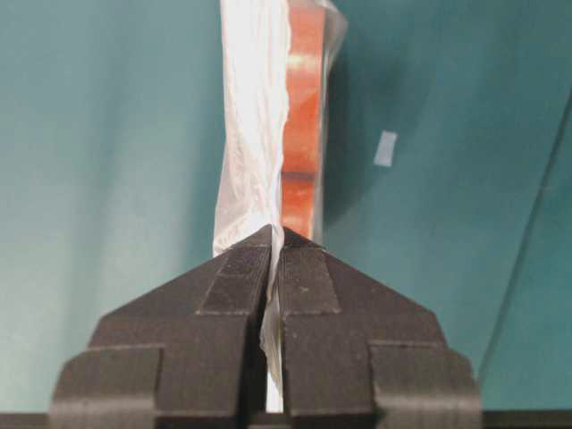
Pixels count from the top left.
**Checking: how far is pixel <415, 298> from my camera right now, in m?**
0.335 m

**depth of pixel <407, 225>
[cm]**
32.2 cm

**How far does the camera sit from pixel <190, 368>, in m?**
0.079 m

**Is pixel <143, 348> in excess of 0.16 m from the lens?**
Nope

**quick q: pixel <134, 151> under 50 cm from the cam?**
Yep

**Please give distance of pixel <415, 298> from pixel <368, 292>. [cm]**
24.5 cm

